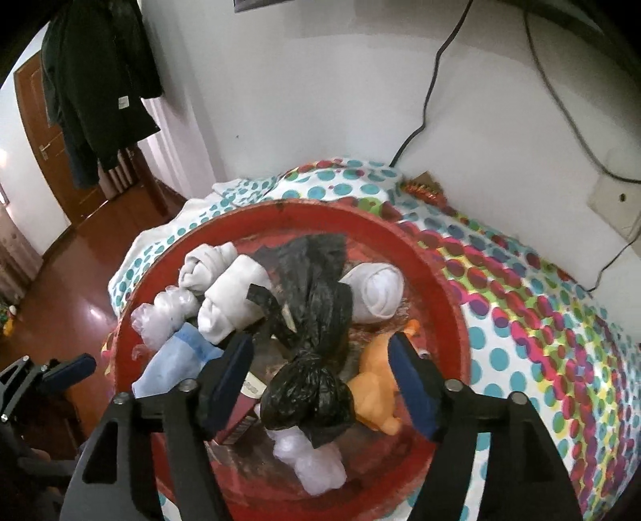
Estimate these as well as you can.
distance the light blue sock near 176,360 to the knotted black plastic bag near 308,396 (cm) = 12.2
the knotted black plastic bag near 308,396 camera range (cm) = 11.9
more distant: the light blue sock near 176,360 or the orange toy near 376,388 = light blue sock
the round red tray near 448,304 observed depth (cm) = 18.6
distance from camera to pixel 138,290 (cm) = 21.5
pixel 322,252 depth estimate (cm) = 17.5
distance from camera to pixel 142,323 (cm) = 18.3
pixel 468,188 depth from viewpoint (cm) = 28.9
